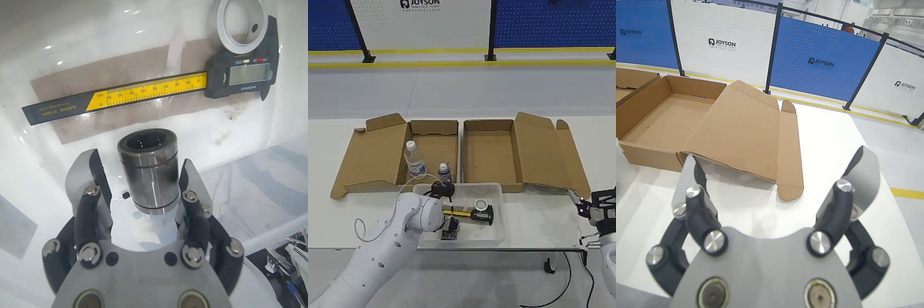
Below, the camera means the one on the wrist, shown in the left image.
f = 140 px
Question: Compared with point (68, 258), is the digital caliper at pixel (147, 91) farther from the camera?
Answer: Yes

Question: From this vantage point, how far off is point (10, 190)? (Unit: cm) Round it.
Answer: Close to 14 cm.

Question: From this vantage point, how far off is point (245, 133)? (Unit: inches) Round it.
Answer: Roughly 7 in.

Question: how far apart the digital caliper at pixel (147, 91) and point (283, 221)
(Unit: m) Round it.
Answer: Around 0.15 m, point to point.

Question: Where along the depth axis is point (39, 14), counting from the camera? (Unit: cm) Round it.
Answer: Roughly 8 cm.

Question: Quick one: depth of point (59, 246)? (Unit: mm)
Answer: Approximately 62 mm.

